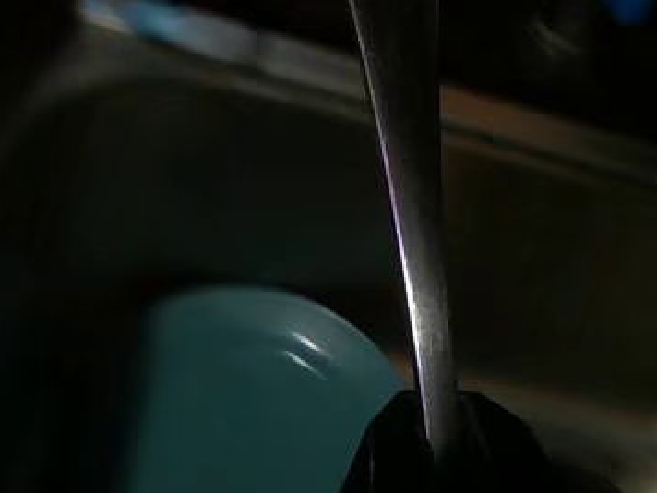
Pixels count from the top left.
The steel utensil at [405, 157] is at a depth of 8.4 cm.
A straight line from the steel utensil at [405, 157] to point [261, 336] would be 37.4 cm long.
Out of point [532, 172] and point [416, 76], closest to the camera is point [416, 76].
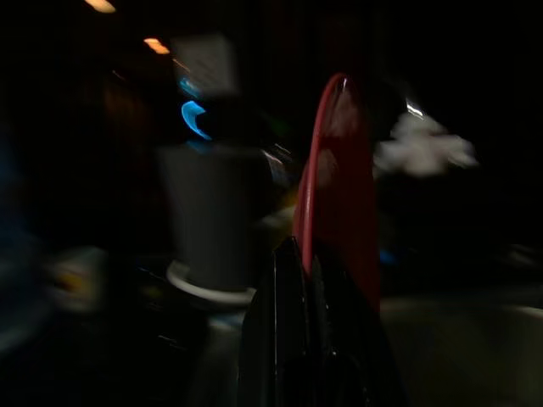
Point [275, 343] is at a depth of 6.7 cm.
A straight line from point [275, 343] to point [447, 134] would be 33.4 cm long.
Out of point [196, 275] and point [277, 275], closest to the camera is point [277, 275].
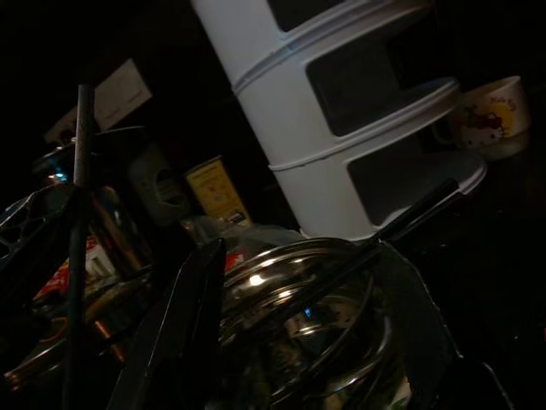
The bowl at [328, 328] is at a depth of 21.7 cm.
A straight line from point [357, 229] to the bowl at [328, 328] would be 15.7 cm long.
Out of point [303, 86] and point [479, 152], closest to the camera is point [303, 86].
